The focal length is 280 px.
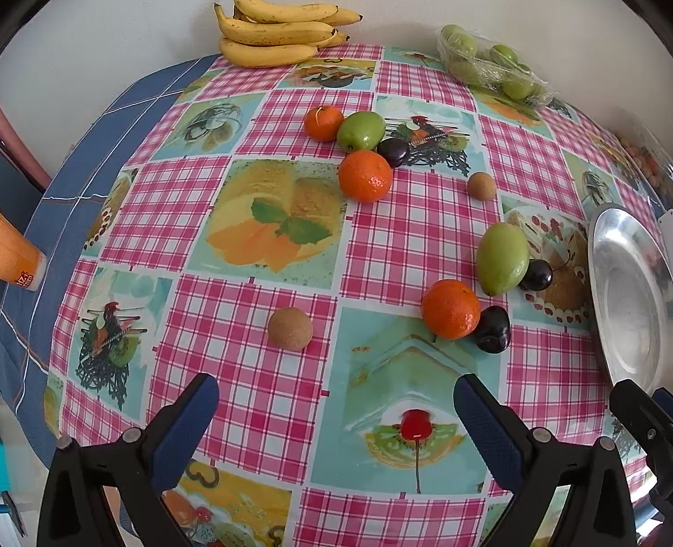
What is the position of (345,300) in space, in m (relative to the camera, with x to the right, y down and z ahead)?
(0.006, 0.018, 0.181)

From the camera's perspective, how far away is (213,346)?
0.17 m

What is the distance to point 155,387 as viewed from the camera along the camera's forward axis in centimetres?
15.7

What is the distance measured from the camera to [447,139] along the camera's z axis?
24.3cm

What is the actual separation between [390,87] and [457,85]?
112mm

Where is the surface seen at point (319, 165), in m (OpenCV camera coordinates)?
(-0.014, -0.094, 0.230)

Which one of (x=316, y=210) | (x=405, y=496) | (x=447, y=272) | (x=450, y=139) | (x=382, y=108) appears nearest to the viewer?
(x=405, y=496)

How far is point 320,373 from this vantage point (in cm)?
16.2

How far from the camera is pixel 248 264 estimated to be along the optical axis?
0.19 meters

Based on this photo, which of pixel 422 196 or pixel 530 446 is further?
pixel 422 196

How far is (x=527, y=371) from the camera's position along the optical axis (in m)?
0.15

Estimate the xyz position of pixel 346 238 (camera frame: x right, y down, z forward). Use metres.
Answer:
(0.007, -0.025, 0.200)

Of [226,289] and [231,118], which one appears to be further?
[231,118]

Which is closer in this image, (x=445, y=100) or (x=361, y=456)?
(x=361, y=456)

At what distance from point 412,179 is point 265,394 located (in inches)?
7.88

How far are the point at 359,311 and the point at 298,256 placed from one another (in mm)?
58

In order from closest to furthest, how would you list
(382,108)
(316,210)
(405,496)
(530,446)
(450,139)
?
(530,446), (405,496), (316,210), (450,139), (382,108)

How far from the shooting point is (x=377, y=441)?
0.14m

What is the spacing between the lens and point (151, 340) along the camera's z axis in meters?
0.17

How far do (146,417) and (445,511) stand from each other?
0.722 ft

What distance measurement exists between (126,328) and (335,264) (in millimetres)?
179

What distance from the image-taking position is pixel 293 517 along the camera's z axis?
12.1cm

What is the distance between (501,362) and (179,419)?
18.7cm
